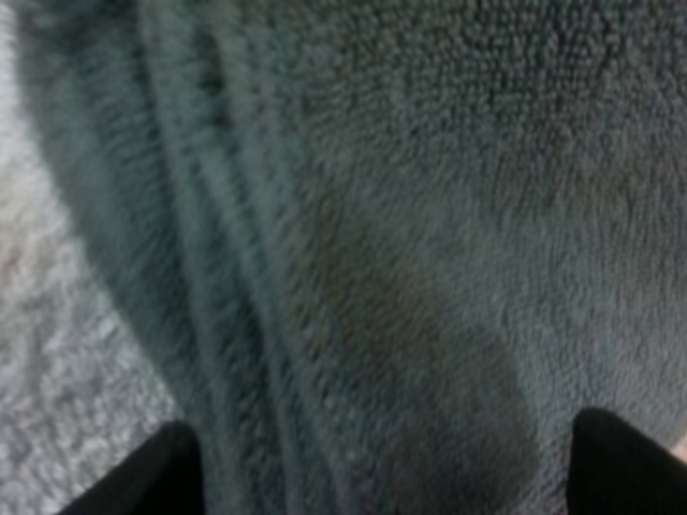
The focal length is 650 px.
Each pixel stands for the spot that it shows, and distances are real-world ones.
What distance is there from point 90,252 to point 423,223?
5.3cm

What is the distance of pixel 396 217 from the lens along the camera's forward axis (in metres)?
0.118

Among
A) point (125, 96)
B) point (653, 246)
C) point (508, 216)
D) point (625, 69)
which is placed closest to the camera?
point (125, 96)

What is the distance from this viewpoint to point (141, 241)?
96 mm

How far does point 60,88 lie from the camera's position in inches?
3.31

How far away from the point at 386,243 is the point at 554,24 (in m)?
0.056

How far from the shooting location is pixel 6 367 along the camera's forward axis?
8.6 centimetres

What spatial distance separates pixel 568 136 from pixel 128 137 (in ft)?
0.310

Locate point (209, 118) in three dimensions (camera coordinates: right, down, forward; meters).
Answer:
(-0.021, -0.021, 0.092)

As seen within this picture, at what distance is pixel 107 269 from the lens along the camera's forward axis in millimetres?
94

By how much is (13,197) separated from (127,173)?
1.5 centimetres

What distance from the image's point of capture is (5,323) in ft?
0.281

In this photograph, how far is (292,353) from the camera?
101 mm

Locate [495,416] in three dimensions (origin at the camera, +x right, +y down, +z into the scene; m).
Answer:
(0.028, 0.030, 0.133)

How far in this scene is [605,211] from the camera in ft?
0.515

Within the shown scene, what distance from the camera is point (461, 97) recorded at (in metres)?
0.113

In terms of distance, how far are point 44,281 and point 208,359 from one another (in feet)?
0.079

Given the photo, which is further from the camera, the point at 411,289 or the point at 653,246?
the point at 653,246

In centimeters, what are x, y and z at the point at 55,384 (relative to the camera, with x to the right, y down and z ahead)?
(-4.2, 1.6, 9.1)

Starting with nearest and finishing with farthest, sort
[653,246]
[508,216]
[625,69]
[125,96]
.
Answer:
[125,96] < [508,216] < [625,69] < [653,246]

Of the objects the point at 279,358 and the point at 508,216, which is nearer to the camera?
the point at 279,358

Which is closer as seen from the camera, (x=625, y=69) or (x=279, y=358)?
(x=279, y=358)

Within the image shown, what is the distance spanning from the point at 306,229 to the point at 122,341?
0.105 feet
